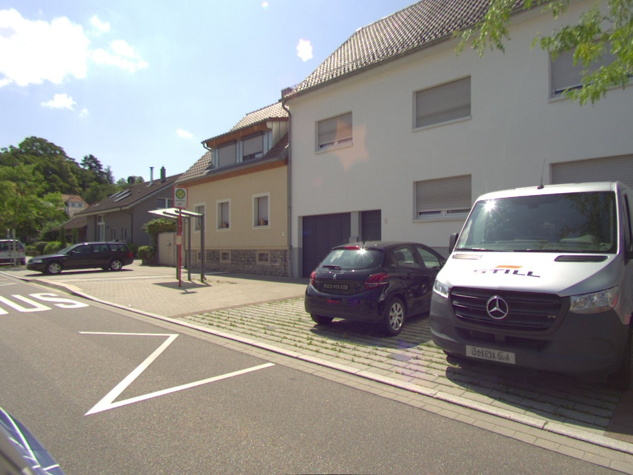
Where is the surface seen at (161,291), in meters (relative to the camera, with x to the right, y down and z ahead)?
(-3.95, 1.34, 10.25)

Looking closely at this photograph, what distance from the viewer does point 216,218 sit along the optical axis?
2071 cm

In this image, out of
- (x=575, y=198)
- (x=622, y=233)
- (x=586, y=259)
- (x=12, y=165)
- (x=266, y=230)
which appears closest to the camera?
(x=586, y=259)

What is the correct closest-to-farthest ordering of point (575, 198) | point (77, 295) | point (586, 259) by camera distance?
point (586, 259) → point (575, 198) → point (77, 295)

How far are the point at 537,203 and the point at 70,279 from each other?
514 inches

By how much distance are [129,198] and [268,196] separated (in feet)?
73.5

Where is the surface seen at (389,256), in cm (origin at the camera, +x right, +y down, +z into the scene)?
(112, 28, 606)

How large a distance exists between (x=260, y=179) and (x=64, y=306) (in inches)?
427

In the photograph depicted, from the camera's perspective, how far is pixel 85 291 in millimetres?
10814

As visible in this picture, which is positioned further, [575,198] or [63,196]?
[63,196]

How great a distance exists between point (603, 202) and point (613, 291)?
2050mm

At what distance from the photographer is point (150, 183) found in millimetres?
37837

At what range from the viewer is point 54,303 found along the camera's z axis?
8.84m

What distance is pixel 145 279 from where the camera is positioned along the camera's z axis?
13.2 metres

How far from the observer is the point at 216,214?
2071cm

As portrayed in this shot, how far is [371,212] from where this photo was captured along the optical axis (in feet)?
46.3

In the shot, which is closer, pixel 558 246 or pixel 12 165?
pixel 558 246

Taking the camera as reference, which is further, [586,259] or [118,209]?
[118,209]

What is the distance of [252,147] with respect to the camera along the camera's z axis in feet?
63.1

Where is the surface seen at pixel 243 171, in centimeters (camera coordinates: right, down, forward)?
(-348, -303, 1895)

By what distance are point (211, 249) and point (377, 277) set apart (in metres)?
16.4

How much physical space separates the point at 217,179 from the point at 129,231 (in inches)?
784

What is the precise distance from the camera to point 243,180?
18998mm
